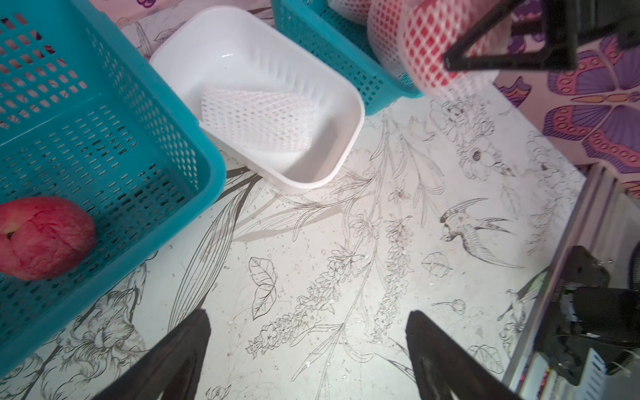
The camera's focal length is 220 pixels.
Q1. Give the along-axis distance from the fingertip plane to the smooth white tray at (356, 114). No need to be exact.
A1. About 25 cm along the axis.

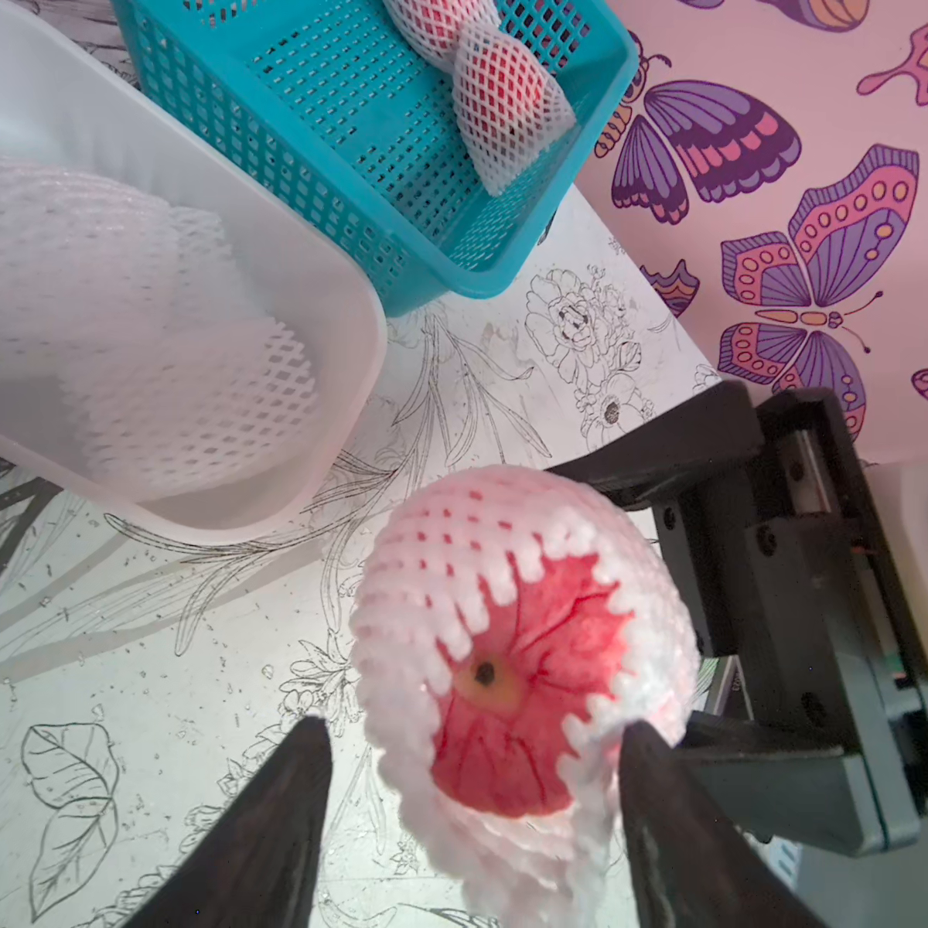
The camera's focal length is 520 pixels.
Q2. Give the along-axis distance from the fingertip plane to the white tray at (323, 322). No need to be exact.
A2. About 23 cm along the axis.

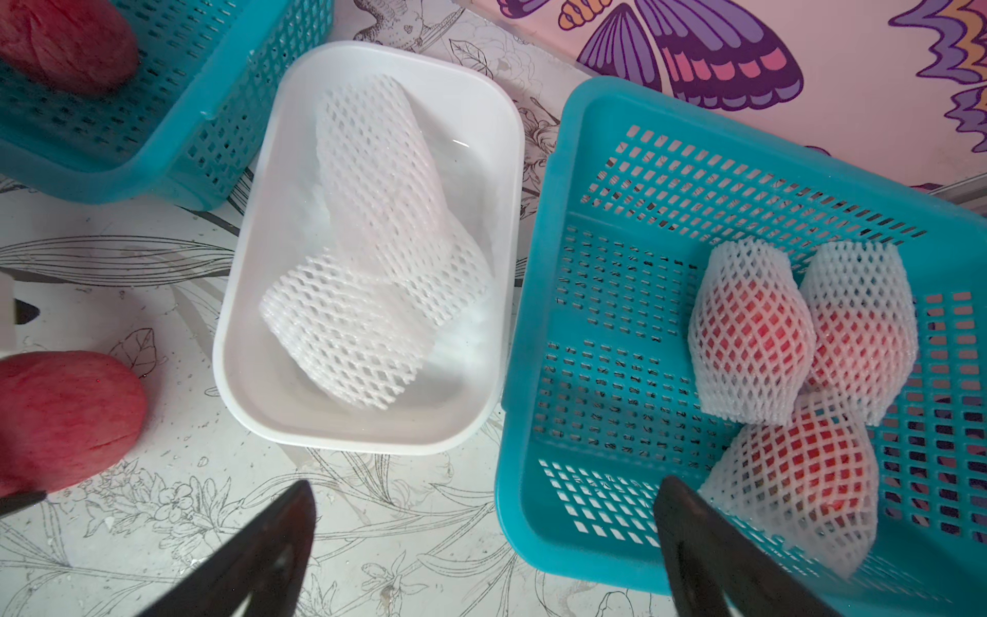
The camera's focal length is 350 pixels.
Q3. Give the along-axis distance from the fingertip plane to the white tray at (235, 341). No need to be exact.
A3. About 10 cm along the axis.

